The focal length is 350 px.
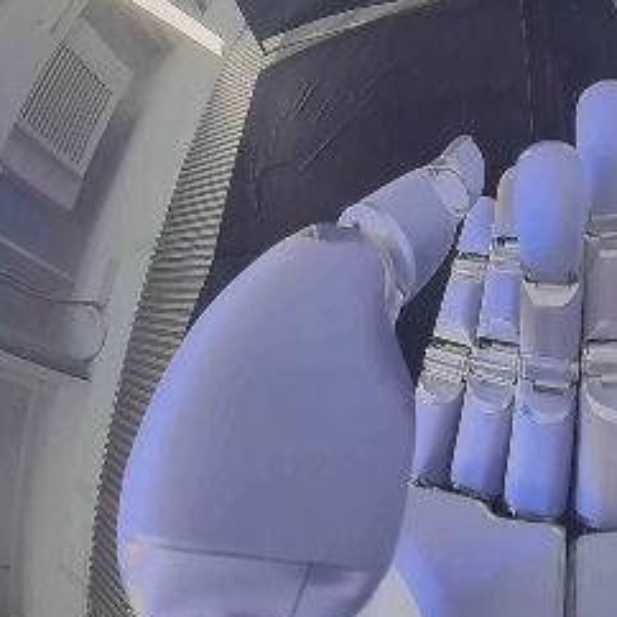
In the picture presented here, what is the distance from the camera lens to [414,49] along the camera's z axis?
37.49 inches

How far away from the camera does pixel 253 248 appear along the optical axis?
107.4 cm

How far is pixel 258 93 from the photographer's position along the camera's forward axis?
1.390m

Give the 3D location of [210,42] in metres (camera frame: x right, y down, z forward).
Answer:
(-0.583, -1.135, 1.658)

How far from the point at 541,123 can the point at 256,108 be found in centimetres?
109.8

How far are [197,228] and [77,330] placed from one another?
35.29 inches

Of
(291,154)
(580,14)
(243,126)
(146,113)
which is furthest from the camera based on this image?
(146,113)

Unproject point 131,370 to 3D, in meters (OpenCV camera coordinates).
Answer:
(-0.680, 0.191, 1.252)

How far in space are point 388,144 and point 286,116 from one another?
483mm

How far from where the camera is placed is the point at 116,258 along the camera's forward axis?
5.244 feet

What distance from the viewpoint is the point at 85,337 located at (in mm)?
1543

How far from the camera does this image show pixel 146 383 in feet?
3.846

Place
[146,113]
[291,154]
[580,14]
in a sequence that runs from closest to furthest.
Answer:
[580,14], [291,154], [146,113]

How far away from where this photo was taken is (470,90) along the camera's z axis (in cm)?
78.6

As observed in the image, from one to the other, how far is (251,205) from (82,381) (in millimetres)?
1074

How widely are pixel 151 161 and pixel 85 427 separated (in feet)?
3.589

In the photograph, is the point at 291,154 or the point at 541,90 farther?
the point at 291,154

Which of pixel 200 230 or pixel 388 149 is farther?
pixel 200 230

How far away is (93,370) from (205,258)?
75.6 cm

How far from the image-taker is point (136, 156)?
1853mm

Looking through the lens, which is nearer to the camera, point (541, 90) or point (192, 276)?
point (541, 90)

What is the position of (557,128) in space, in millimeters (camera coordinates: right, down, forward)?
(564, -338, 616)

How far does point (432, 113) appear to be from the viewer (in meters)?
0.840
